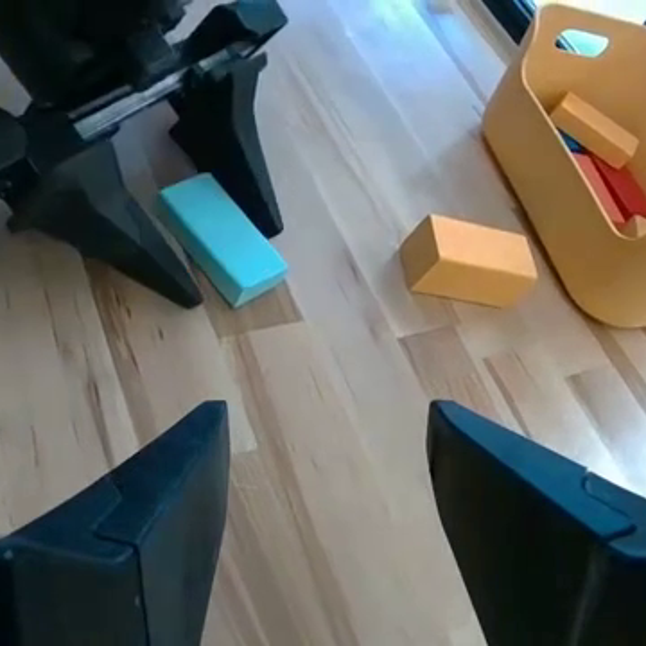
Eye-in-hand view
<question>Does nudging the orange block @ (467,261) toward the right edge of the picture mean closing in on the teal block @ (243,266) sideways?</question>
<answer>no</answer>
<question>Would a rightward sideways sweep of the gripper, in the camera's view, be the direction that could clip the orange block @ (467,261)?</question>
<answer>yes</answer>
